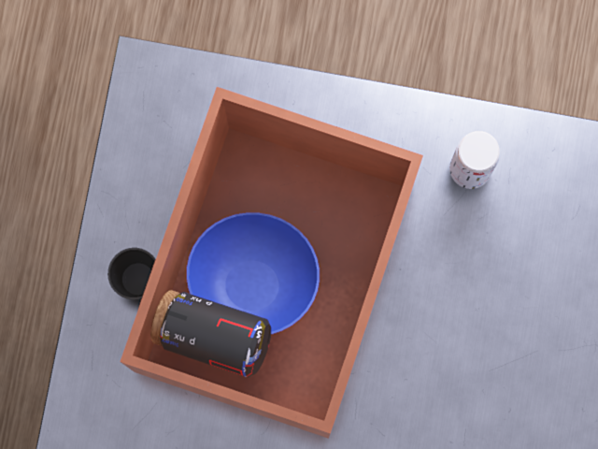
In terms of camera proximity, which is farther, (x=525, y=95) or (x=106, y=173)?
(x=525, y=95)

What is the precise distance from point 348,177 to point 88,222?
39.0cm

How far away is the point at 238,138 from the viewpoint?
2867 millimetres

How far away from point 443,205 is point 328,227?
17.4 cm

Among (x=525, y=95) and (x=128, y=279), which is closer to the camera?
(x=128, y=279)

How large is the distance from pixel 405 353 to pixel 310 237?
0.721 feet

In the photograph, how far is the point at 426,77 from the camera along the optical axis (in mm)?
3573

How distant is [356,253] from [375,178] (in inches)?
4.59

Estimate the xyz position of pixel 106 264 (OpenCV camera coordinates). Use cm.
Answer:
(-28.3, 5.9, 284.5)

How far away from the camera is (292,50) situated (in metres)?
3.58

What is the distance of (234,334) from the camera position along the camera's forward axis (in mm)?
2599

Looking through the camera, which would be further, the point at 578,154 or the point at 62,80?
the point at 62,80

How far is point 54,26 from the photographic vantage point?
3590 mm

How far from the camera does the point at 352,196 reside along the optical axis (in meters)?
2.85

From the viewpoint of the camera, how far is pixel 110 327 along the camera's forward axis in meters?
2.83

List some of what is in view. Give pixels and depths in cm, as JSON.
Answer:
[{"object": "cup", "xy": [131, 272], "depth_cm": 283.9}, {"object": "bowl", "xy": [255, 267], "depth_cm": 277.7}]

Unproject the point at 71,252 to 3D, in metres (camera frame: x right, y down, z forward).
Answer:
(-0.417, 0.050, 3.530)

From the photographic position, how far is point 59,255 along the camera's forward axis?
3529mm
